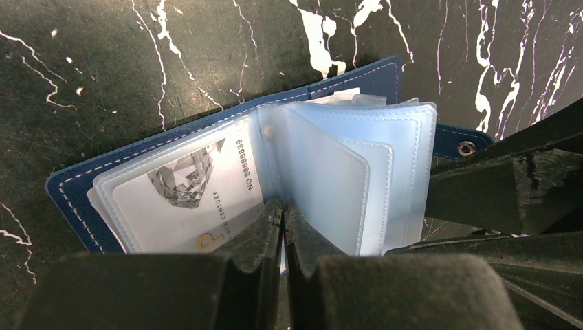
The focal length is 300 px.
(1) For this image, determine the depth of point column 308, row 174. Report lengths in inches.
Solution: 5.2 in
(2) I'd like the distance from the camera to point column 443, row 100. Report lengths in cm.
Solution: 19.7 cm
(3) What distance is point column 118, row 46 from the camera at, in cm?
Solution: 9.4 cm
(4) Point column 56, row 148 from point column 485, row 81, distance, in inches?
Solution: 10.2 in
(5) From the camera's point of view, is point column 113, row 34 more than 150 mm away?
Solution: No
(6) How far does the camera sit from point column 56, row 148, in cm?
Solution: 9.5 cm
